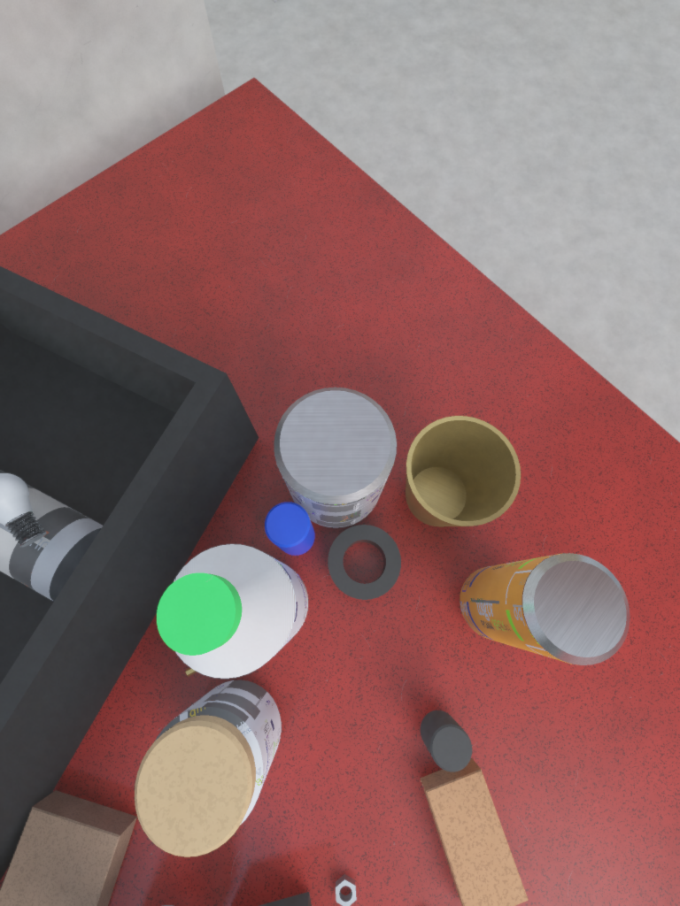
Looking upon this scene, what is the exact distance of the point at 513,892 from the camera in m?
0.287

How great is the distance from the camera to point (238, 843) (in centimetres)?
31.2

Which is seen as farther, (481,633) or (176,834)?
(481,633)

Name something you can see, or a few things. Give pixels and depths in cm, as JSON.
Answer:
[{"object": "cup", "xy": [460, 473], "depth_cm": 37.6}]

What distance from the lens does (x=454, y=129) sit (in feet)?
5.098

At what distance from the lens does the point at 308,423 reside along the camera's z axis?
28.1cm

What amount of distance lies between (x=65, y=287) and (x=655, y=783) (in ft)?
2.032

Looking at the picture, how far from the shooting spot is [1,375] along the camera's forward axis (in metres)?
0.407

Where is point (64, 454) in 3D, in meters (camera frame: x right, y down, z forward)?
(-0.228, 0.001, 0.387)

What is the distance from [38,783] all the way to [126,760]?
5.2cm

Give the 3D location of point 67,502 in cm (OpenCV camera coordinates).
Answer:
(-21.8, 4.0, 37.5)

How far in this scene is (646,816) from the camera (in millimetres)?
318

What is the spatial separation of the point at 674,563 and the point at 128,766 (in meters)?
0.431

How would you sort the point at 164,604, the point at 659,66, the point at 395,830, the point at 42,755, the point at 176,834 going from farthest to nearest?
the point at 659,66 > the point at 395,830 > the point at 42,755 > the point at 176,834 > the point at 164,604

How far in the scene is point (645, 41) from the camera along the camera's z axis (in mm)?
1678

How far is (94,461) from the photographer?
0.385 meters

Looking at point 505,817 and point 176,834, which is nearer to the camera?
point 176,834

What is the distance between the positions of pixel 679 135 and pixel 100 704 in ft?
7.092
